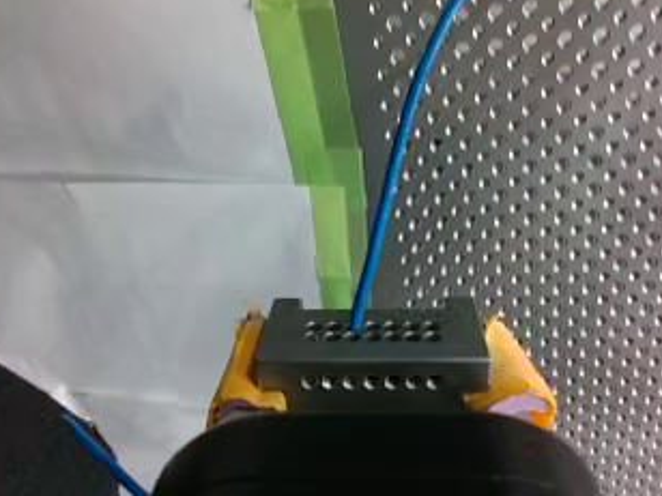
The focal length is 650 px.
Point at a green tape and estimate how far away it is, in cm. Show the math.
Location: (304, 59)
Edges: (288, 145), (356, 133)
Size in the image = √((356 − 288)² + (145 − 133)²) = 69 px
Actual size ≈ 4.8 cm
Depth = focal length × actual size ÷ size in the image = 650 × 4.8 ÷ 69 = 45.2 cm
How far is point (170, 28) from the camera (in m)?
0.42
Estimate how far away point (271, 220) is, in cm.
48.2
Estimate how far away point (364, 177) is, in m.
0.45
